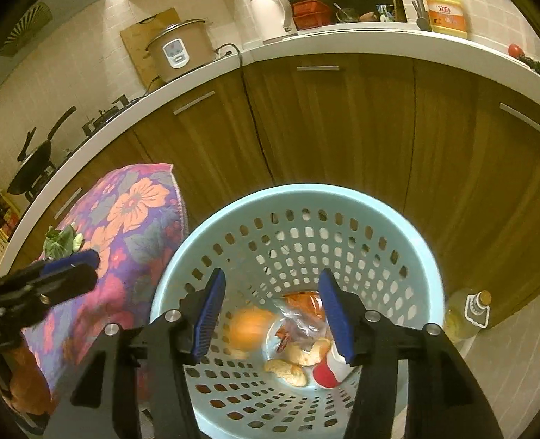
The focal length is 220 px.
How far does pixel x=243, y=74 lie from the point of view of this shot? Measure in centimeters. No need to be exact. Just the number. 58
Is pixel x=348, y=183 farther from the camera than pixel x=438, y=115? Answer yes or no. yes
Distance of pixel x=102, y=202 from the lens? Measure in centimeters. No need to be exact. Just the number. 31
